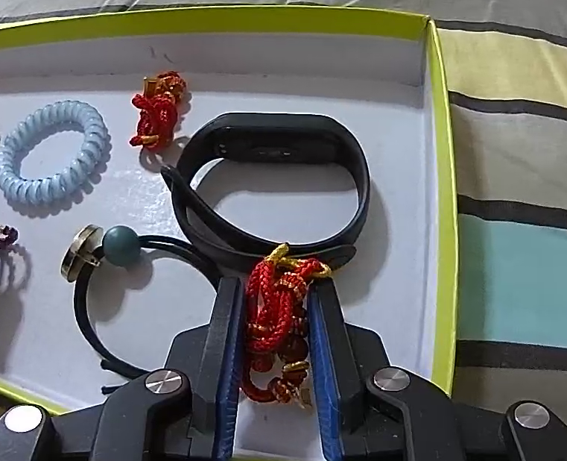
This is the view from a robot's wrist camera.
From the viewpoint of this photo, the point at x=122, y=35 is 7.2 inches away.
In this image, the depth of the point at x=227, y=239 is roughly 5.2 inches.
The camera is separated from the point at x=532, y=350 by 4.7 inches.
